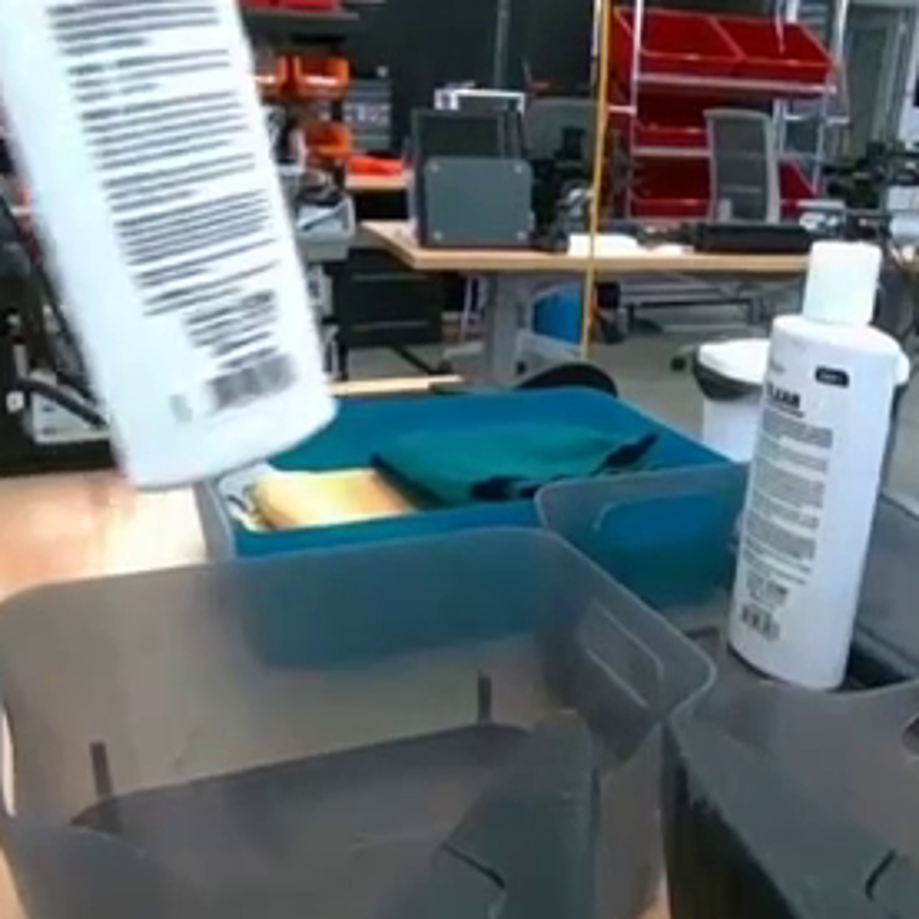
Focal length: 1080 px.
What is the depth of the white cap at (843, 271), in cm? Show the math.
Actual size: about 3.2 cm
Edges: (835, 324), (848, 242)
Size in pixels = sqrt((848 - 835)^2 + (324 - 242)^2) = 83 px
Distance from the camera = focal length * actual size / size in pixels = 1080 * 3.2 / 83 = 41.6 cm
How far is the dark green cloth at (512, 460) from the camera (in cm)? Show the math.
Actual size: about 14.4 cm
Edges: (384, 472), (651, 448)
Size in pixels = sqrt((651 - 384)^2 + (472 - 448)^2) = 268 px
Distance from the camera = focal length * actual size / size in pixels = 1080 * 14.4 / 268 = 58.0 cm
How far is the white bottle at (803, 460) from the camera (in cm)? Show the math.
Actual size: about 5.0 cm
Edges: (756, 453), (880, 473)
Size in pixels = sqrt((880 - 756)^2 + (473 - 453)^2) = 126 px
Distance from the camera = focal length * actual size / size in pixels = 1080 * 5.0 / 126 = 42.9 cm
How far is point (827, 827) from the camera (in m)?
0.08
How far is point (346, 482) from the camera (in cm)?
58.4
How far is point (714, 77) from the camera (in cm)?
463.2
